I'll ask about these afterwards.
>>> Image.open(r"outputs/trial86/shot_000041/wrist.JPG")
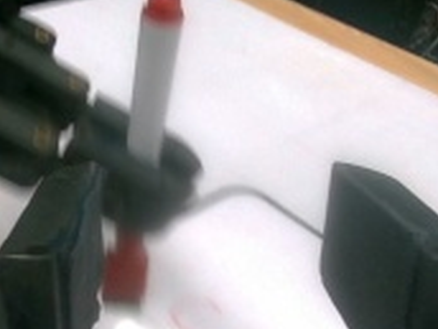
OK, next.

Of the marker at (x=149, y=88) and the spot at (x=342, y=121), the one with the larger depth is the spot at (x=342, y=121).
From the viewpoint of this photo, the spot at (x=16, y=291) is 6.9 centimetres away.
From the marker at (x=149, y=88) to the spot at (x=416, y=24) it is 185.0 centimetres.
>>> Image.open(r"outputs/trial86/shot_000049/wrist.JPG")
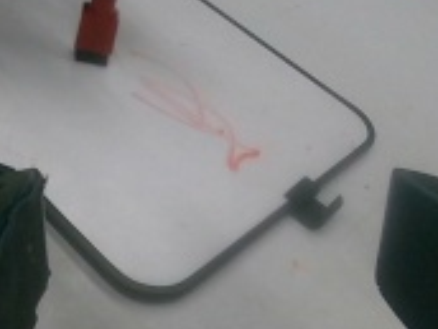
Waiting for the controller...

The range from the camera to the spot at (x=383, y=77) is 31.9 centimetres.
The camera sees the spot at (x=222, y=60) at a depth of 27.7 centimetres.
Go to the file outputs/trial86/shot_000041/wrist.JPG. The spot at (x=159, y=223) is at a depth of 16.7 centimetres.
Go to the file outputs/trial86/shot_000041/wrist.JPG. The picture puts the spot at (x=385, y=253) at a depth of 8.7 centimetres.
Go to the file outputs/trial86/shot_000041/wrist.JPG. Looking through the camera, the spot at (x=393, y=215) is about 8.5 centimetres away.
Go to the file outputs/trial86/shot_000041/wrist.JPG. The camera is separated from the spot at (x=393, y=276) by 8.5 centimetres.
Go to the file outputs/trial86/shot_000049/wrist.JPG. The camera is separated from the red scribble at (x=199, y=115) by 24.1 centimetres.
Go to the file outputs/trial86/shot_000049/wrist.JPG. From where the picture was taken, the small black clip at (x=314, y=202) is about 22.3 centimetres away.
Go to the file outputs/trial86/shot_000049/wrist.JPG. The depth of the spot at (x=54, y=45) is 24.6 centimetres.
